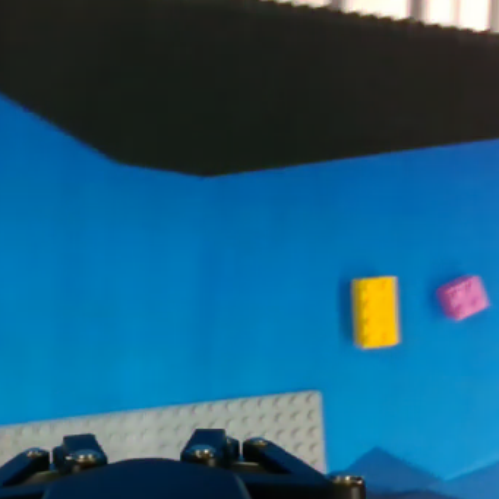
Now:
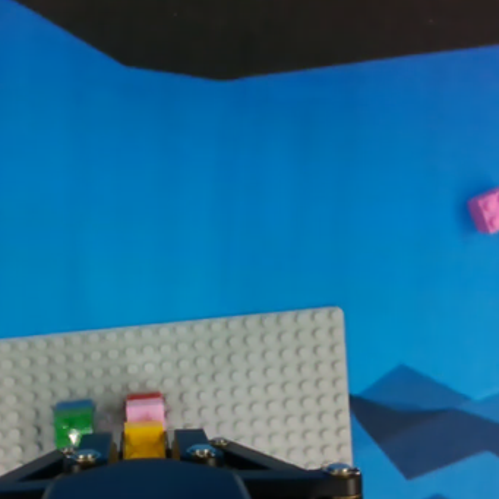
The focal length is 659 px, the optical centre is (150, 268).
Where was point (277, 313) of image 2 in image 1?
[259, 397]
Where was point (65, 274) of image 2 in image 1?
[53, 362]
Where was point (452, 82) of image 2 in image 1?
[417, 181]
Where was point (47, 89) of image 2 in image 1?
[38, 188]
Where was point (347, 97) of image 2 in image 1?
[319, 194]
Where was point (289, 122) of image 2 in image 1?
[265, 217]
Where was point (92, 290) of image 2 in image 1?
[79, 378]
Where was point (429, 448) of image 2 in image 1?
out of view
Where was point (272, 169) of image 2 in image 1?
[251, 261]
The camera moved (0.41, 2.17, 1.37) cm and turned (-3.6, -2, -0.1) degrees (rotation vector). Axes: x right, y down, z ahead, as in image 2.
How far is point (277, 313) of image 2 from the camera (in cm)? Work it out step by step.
Match in image 1: (259, 397)
Lens distortion: small
With the camera's turn undone = (259, 397) rotated by (3.6, 2, 0.1) degrees = (281, 355)
Parallax in y = 355 - 313 = 42 px
Pixels from centre = 355 - 268 = 87 px
Depth = (focal length * move down - pixels from centre * move ahead) / parallax = (659 * 2.17 - 87 * 1.37) / 42 = (1430.03 - 119.19) / 42 = 1310.84 / 42 = 31.2 cm
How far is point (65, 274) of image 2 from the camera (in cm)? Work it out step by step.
Match in image 1: (53, 362)
Lens distortion: small
With the camera's turn undone = (53, 362) rotated by (3.6, 2, 0.1) degrees = (77, 320)
Parallax in y = 320 - 274 = 46 px
Pixels from centre = 320 - 268 = 52 px
Depth = (focal length * move down - pixels from centre * move ahead) / parallax = (659 * 2.17 - 52 * 1.37) / 46 = (1430.03 - 71.24) / 46 = 1358.79 / 46 = 29.5 cm
